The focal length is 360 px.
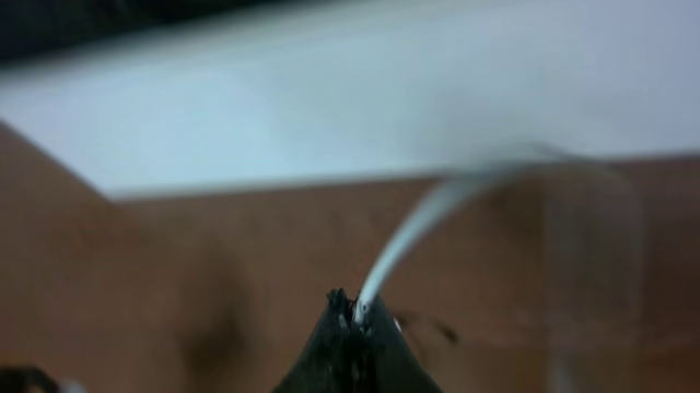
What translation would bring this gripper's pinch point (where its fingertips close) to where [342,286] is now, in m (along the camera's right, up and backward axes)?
(-0.007, -0.140, -0.580)

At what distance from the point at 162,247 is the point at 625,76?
3.241 feet

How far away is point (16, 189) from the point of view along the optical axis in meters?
0.852

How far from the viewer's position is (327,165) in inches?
31.37

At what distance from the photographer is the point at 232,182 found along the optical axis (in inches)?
35.28

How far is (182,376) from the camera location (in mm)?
658

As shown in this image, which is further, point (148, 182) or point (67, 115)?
point (148, 182)

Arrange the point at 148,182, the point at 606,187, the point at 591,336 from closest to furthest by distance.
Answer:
the point at 591,336 < the point at 606,187 < the point at 148,182

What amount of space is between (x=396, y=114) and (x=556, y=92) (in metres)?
0.262

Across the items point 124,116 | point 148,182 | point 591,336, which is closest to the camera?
point 591,336

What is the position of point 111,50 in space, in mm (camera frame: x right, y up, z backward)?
(-435, 266, -648)

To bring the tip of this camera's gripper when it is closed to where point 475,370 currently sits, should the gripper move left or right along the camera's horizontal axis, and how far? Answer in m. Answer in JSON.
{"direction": "right", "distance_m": 0.195}

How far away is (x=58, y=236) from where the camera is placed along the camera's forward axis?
92.6 centimetres

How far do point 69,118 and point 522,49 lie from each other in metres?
0.916

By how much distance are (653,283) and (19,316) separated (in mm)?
1290

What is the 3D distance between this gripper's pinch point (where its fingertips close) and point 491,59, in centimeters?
55.6

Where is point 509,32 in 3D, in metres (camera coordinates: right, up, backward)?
(0.233, 0.233, -0.505)

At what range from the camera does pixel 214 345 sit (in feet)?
2.221

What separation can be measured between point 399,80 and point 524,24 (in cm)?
19.5

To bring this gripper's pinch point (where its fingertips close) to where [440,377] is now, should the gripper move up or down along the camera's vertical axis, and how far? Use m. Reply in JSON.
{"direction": "down", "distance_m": 0.247}

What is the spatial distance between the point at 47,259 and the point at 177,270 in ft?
1.265

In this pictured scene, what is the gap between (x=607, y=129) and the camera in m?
0.620

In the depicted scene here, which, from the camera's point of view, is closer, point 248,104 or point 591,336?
point 591,336

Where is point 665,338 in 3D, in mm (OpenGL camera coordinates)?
(448, -203, -494)

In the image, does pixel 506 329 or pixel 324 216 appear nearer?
pixel 506 329

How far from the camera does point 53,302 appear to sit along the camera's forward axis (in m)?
0.859

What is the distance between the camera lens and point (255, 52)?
58.9 cm
